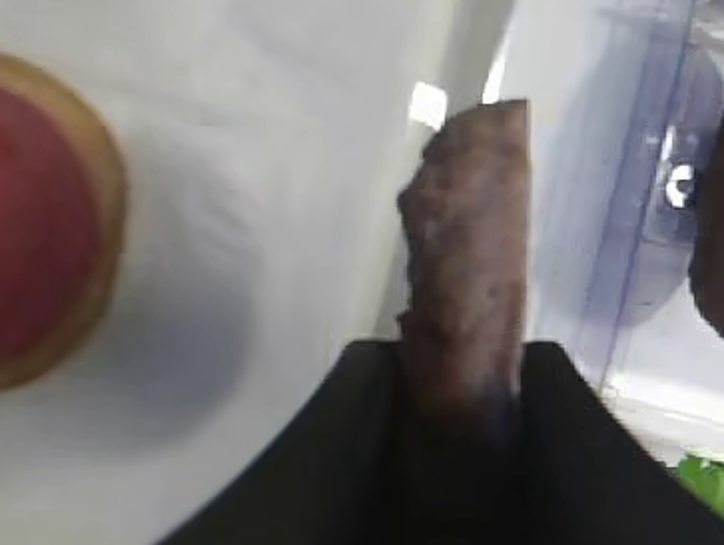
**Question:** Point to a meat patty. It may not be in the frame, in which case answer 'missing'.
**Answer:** (465, 292)

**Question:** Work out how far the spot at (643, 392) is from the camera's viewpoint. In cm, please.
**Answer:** 30.4 centimeters

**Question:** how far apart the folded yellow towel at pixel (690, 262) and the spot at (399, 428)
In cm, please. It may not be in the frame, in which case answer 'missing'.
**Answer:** missing

